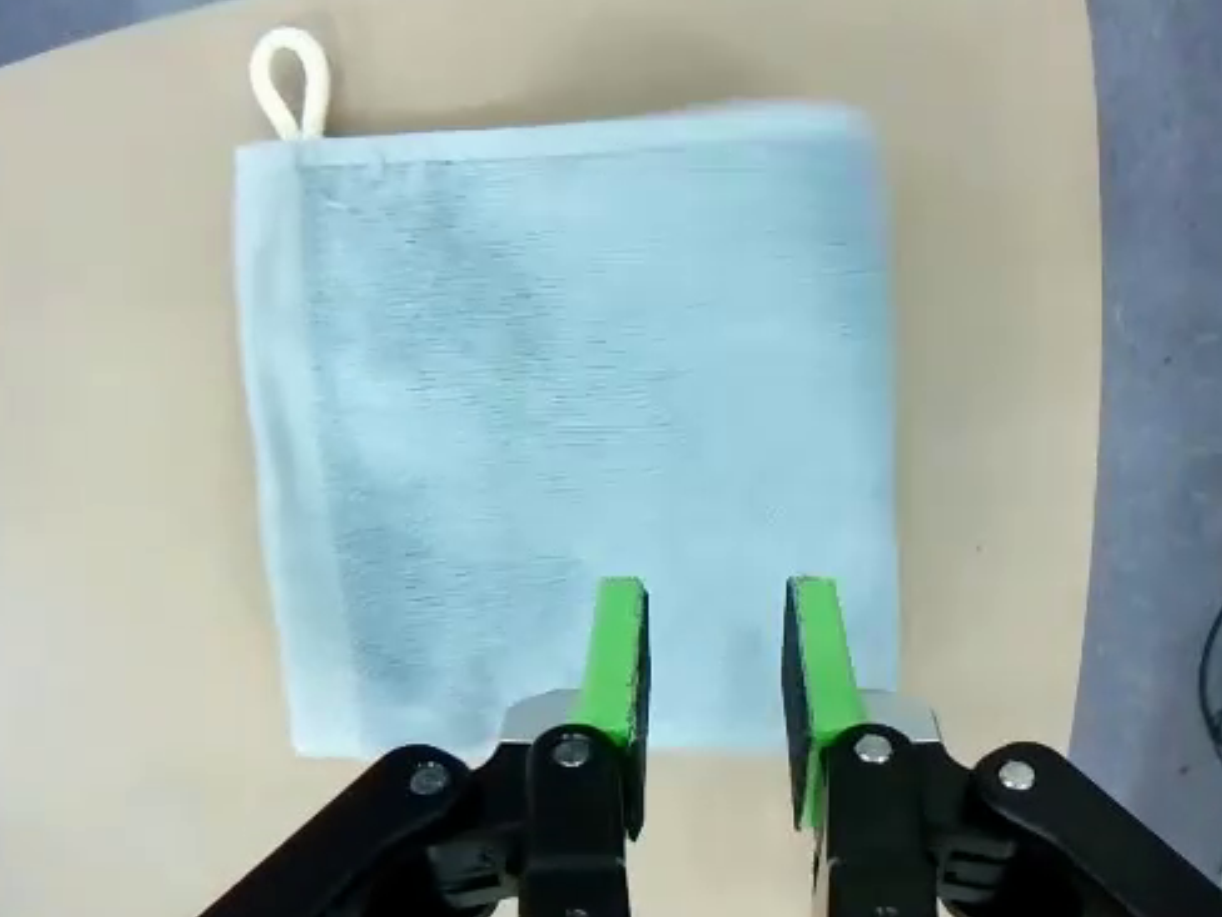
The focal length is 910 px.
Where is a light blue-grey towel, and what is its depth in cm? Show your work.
Location: (554, 359)
Endpoints: (258, 465), (893, 416)
Span in the image = √((893 - 258)² + (465 - 416)²) = 637 px
True span ≈ 17.2 cm
Distance from the camera = focal length × true span / span in the image = 910 × 17.2 / 637 = 24.6 cm
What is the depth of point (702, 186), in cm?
21.9
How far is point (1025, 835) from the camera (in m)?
0.09
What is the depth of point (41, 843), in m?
0.28
